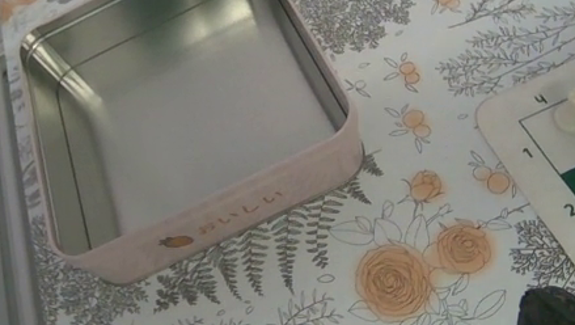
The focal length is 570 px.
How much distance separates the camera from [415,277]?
1.026 ft

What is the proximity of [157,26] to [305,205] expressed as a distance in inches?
7.22

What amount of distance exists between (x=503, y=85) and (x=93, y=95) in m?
0.29

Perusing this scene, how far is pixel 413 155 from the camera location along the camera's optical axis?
34.1cm

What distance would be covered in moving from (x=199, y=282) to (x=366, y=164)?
0.12 metres

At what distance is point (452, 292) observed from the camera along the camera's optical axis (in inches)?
12.03

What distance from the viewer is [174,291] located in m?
0.34

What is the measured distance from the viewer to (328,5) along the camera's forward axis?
0.40 metres

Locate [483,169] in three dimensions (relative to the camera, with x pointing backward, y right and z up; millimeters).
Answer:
(-329, 109, -3)

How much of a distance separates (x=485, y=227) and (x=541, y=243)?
0.090ft

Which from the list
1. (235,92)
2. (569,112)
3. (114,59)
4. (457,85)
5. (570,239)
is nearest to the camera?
(570,239)

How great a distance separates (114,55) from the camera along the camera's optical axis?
420 millimetres

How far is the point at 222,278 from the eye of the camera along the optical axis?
1.096 ft

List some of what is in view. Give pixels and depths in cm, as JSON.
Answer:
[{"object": "pale tray", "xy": [231, 219], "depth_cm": 32.2}]

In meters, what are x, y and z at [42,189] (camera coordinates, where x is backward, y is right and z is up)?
(-0.325, -0.145, -0.016)

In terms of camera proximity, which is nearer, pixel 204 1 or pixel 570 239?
pixel 570 239

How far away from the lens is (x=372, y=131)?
13.91 inches

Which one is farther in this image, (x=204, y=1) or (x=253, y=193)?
(x=204, y=1)
